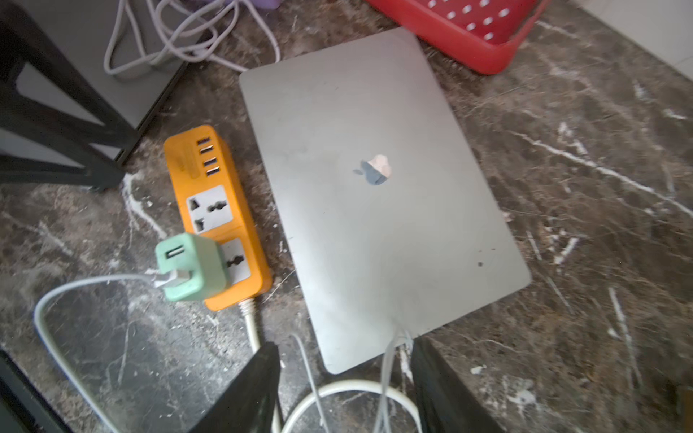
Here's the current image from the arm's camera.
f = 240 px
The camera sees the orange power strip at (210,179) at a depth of 22 cm.
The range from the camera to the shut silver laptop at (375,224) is 24 cm.
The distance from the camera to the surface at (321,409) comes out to 21 cm.
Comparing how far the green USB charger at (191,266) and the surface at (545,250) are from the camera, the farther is the surface at (545,250).
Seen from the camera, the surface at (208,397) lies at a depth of 21 cm.
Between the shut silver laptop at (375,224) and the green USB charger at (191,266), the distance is 15 cm.
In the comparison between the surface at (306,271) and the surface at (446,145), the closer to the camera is the surface at (306,271).
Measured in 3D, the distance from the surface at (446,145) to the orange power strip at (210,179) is 24 cm.
